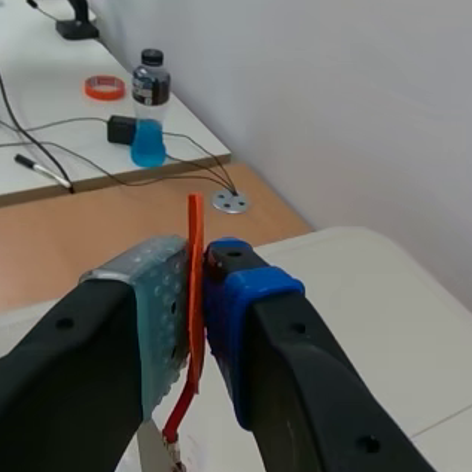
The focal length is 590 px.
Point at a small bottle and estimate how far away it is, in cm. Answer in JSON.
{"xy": [151, 78], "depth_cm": 103.9}
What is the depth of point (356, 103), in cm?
90.0
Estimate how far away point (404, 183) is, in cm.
85.6
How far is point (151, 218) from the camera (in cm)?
104.6
